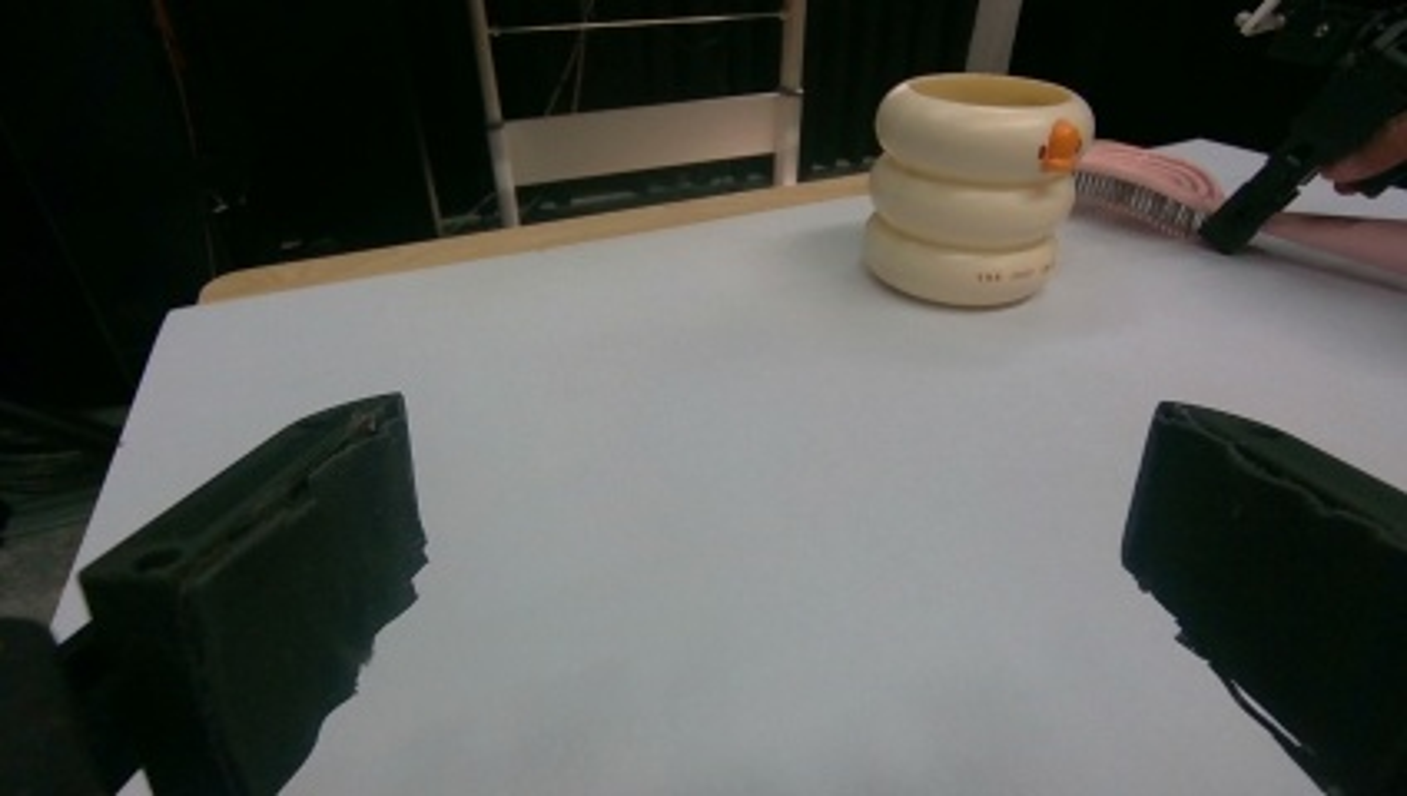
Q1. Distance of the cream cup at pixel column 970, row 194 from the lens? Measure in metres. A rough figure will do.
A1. 0.34 m from the camera.

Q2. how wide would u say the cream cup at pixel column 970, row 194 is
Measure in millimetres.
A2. Around 97 mm across.

